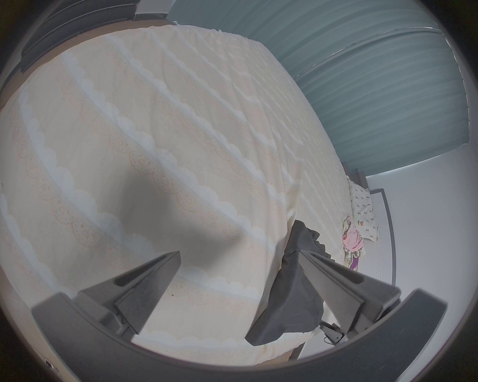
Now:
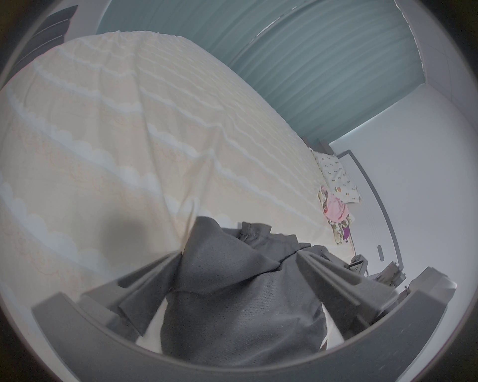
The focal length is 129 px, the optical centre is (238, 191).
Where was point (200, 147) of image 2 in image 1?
[294, 176]
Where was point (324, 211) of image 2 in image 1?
[343, 238]
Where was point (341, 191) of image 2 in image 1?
[363, 226]
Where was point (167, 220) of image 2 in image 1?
[284, 218]
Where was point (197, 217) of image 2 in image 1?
[295, 220]
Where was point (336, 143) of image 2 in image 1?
[373, 178]
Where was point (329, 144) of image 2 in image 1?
[366, 177]
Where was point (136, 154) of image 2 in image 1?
[273, 177]
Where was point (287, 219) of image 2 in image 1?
[321, 234]
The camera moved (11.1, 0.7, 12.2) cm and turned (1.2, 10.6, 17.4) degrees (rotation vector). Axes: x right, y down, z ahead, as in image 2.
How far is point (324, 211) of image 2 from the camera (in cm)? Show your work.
Same point in image 1: (343, 238)
Lens distortion: too large to triangulate
Estimated depth ≈ 53.7 cm
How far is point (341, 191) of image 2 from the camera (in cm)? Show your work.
Same point in image 1: (363, 226)
Lens distortion: too large to triangulate
Estimated depth ≈ 103.8 cm
